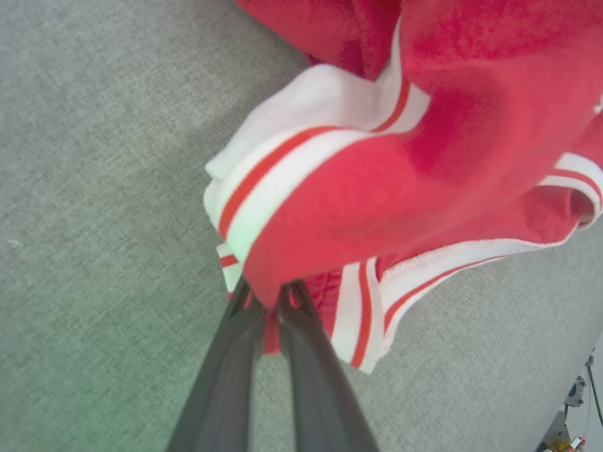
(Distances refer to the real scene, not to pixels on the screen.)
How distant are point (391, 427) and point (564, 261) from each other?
0.527 feet

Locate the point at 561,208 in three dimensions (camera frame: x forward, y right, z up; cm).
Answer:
(17.4, 14.0, 1.0)

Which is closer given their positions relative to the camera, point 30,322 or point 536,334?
point 30,322

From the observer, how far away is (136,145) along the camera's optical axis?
11.4 cm

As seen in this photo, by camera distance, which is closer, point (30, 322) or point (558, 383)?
point (30, 322)

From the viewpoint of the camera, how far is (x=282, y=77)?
0.138m

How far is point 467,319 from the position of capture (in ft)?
0.552

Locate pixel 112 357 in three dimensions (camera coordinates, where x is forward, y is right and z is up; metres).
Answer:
(0.103, -0.066, -0.047)

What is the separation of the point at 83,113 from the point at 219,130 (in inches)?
2.04

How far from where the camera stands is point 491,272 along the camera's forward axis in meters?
0.177

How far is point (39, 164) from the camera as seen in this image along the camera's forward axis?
0.102m

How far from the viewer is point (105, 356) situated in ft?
0.336

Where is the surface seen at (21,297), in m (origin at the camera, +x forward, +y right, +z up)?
(0.095, -0.095, -0.025)

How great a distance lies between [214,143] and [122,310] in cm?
7.3

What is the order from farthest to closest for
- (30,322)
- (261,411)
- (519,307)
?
(519,307) → (261,411) → (30,322)

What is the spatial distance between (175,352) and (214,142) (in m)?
0.083

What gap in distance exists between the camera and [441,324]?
16.0cm

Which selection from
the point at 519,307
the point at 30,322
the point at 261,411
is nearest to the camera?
the point at 30,322

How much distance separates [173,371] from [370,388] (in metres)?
0.086

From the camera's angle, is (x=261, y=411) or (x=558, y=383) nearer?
(x=261, y=411)

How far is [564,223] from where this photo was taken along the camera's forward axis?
0.181m

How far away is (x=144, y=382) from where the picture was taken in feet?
0.348

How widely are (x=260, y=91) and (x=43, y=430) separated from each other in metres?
0.151
